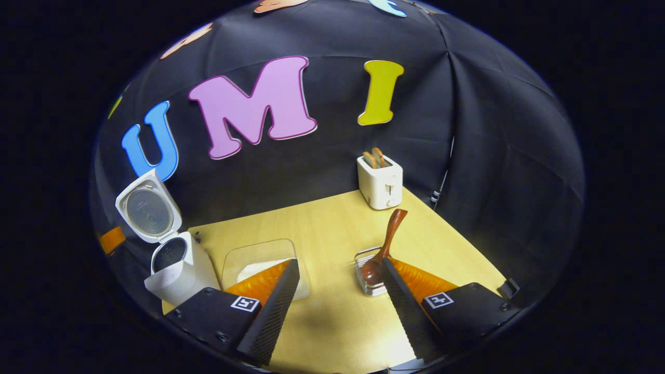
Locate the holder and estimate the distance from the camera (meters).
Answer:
(373, 290), 0.285 meters

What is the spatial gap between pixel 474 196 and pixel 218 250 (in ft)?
3.518

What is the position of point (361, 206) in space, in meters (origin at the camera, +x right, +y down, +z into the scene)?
(0.112, 0.069, 0.650)

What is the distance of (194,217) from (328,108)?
0.776m

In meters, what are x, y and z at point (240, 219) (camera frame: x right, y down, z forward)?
(-0.416, 0.145, 0.666)

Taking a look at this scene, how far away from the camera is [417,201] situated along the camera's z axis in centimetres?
61.0

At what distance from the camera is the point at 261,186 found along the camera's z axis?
1.967ft

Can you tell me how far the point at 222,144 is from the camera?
413 mm

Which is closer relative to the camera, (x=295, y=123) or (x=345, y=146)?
(x=295, y=123)

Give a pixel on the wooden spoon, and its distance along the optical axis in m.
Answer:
[381,250], 0.320 m

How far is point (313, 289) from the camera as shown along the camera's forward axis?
0.354 metres

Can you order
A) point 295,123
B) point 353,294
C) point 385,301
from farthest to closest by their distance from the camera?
point 295,123
point 353,294
point 385,301

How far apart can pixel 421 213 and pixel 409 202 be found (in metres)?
0.087

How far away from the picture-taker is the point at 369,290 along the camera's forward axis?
28.7cm

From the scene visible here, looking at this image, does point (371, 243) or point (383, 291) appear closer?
point (383, 291)

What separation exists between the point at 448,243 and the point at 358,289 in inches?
11.92

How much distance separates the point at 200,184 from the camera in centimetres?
47.3

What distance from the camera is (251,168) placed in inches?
20.71

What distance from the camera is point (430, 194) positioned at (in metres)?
0.795
